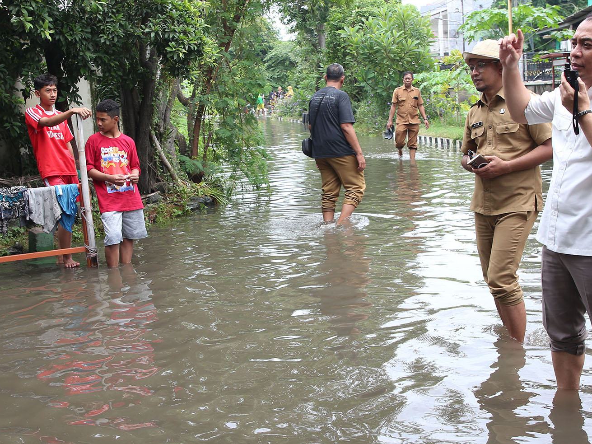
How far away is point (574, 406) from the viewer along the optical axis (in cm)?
380

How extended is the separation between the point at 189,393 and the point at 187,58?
639 cm

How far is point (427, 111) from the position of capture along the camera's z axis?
91.2 feet

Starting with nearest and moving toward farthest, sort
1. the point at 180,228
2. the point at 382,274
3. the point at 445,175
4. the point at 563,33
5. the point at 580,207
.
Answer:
the point at 580,207 < the point at 382,274 < the point at 180,228 < the point at 445,175 < the point at 563,33

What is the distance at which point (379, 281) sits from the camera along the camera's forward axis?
6592mm

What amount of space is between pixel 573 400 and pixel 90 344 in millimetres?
3179

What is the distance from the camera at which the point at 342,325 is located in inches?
212

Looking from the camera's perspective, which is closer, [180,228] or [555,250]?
[555,250]

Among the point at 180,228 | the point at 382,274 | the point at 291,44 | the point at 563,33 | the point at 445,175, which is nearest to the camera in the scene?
the point at 382,274

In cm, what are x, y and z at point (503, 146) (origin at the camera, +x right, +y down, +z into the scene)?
(128, -47, 463)

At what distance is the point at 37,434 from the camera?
376 centimetres

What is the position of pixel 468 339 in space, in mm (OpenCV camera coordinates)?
(1138, 781, 4934)

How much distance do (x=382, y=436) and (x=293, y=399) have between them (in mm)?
666

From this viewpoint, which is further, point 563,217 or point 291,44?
point 291,44

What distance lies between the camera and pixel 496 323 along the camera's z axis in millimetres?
5231

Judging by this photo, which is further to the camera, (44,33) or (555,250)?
(44,33)

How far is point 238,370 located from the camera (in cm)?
457

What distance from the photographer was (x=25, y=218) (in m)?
7.68

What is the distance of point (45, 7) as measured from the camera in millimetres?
8510

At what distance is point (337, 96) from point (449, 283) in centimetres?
331

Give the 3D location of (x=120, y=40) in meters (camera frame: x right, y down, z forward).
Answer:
(-2.21, -2.28, 9.41)

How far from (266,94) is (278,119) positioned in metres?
41.2

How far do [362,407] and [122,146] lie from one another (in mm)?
4547
